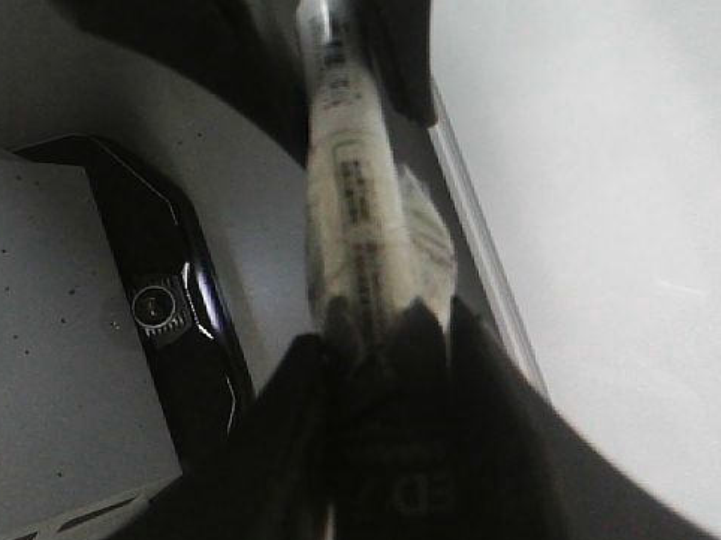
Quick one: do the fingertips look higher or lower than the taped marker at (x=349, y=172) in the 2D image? lower
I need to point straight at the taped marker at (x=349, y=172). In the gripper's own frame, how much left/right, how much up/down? 9 millimetres to the left / 27 millimetres up
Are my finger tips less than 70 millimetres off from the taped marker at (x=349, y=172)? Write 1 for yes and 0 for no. 1
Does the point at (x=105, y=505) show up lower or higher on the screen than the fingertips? lower
